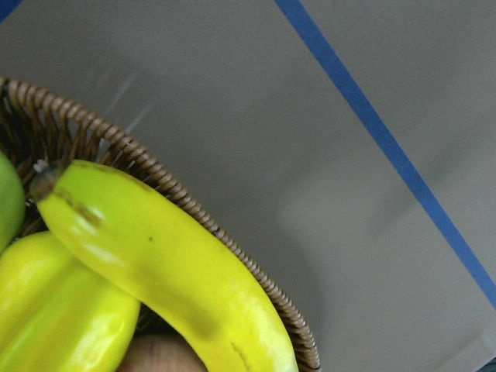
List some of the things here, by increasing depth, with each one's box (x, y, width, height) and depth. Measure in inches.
1. yellow banana: [32, 160, 266, 212]; 4.7 in
2. yellow banana: [0, 232, 140, 140]; 5.3 in
3. yellow banana: [0, 150, 25, 103]; 5.7 in
4. brown wicker basket: [0, 77, 321, 294]; 6.1 in

